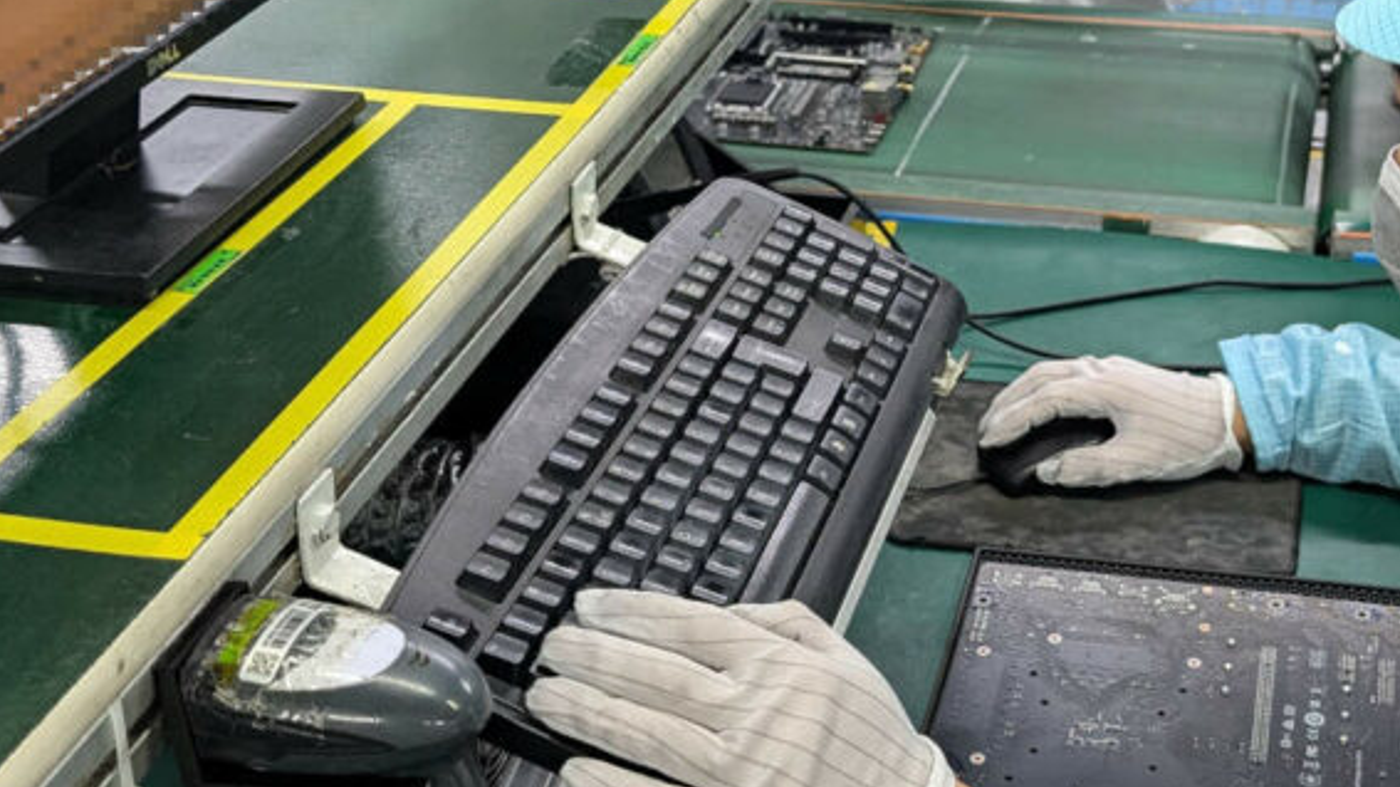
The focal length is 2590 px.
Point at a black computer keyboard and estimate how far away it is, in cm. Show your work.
Position in the image: (693, 436)
Edge pixels: (448, 639), (911, 263)
Apparent size = √((911 − 448)² + (639 − 263)²) = 596 px
Actual size ≈ 28.0 cm
Distance from the camera = focal length × actual size / apparent size = 2590 × 28.0 / 596 = 121.7 cm
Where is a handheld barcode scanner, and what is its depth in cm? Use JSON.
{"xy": [377, 761], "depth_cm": 94.2}
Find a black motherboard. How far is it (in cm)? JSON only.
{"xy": [1205, 733], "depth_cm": 126.7}
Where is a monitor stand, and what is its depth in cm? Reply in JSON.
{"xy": [124, 196], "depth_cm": 121.7}
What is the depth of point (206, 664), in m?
0.956
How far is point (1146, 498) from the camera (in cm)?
147.3
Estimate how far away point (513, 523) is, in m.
1.117
